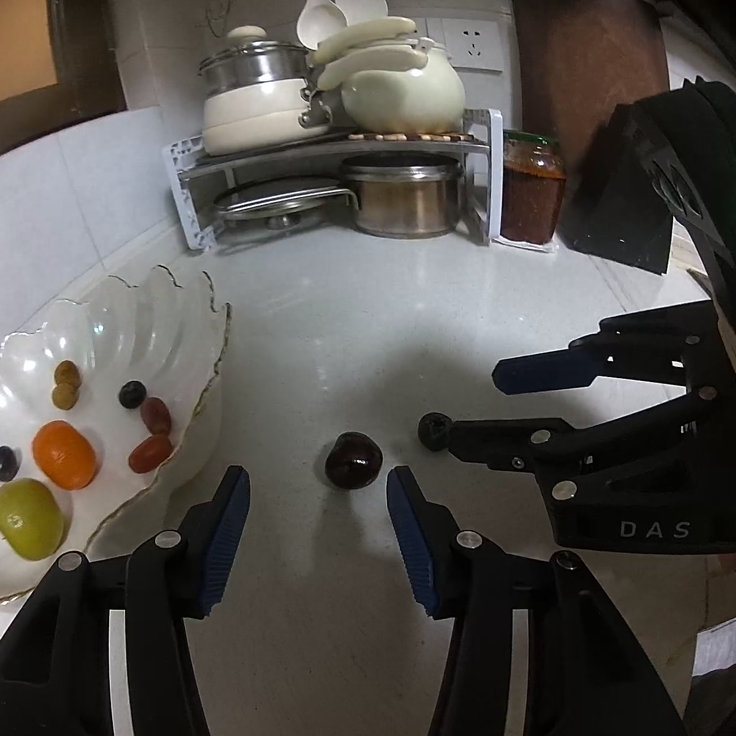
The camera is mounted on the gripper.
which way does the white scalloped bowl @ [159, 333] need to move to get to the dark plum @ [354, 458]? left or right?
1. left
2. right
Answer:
2
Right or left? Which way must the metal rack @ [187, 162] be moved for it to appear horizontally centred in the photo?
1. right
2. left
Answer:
1
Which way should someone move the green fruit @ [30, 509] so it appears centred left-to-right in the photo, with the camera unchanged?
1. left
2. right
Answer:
2
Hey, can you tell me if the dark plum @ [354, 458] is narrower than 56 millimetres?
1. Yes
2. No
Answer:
1
